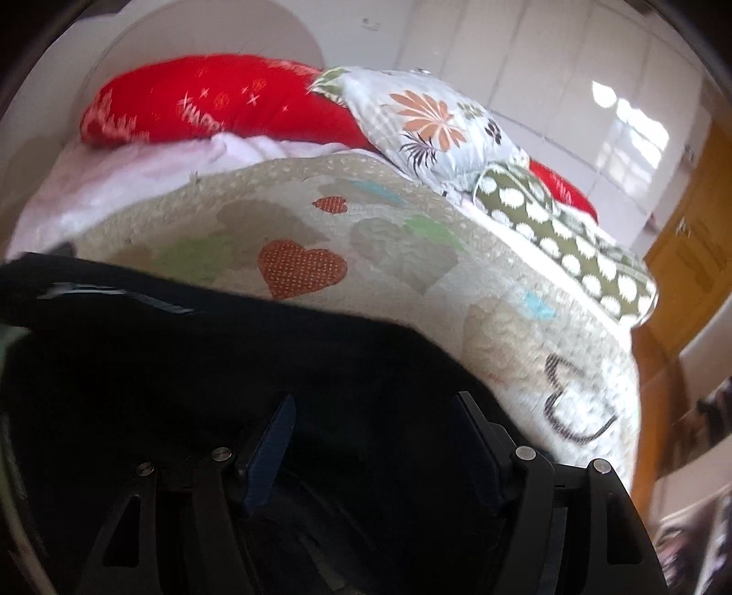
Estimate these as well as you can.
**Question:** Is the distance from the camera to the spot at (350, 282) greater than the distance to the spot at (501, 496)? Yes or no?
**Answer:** yes

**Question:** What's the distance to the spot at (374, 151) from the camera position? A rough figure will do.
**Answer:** 0.56 meters

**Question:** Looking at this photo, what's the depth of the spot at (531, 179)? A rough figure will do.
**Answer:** 0.42 meters

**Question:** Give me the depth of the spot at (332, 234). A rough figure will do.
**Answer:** 0.31 meters

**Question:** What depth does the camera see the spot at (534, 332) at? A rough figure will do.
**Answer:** 0.27 meters

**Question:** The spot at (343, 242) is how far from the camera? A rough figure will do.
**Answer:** 0.30 meters

